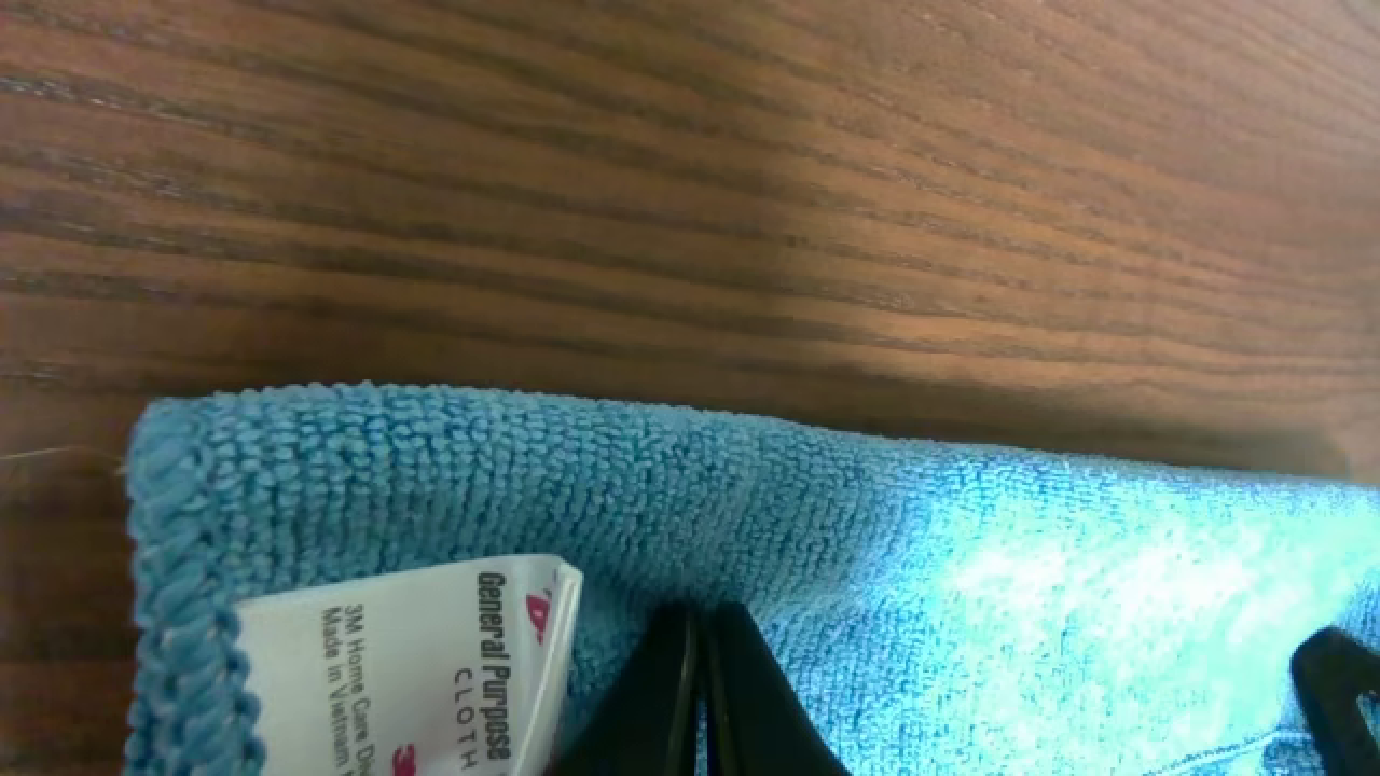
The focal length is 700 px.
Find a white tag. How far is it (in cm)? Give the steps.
Location: (410, 664)
Endpoints: (251, 666), (568, 666)
Size in the image = 568 - 251 = 317 px
True size ~ 3.4 cm
Depth = focal length * true size / size in the image = 700 * 3.4 / 317 = 7.5 cm
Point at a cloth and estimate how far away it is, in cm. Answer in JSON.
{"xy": [1038, 613], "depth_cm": 13.1}
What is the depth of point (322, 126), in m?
0.075
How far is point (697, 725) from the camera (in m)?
0.080
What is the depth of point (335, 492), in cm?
7.1
